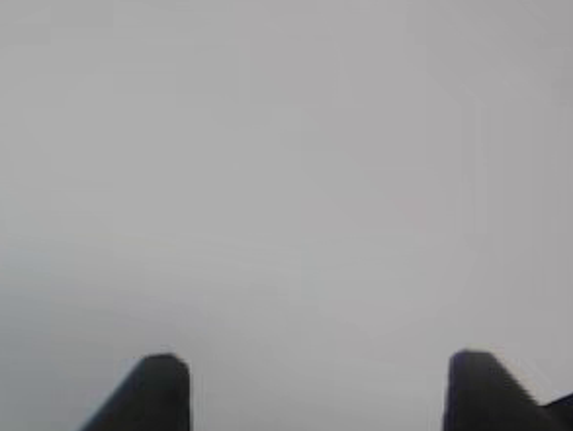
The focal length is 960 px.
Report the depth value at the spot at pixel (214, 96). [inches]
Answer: 12.7 in
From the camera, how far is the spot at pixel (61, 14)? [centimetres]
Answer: 31.2 cm
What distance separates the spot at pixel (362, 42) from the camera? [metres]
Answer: 0.334 m
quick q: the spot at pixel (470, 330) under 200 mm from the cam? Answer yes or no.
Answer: no
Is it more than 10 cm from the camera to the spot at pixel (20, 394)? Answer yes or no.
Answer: yes
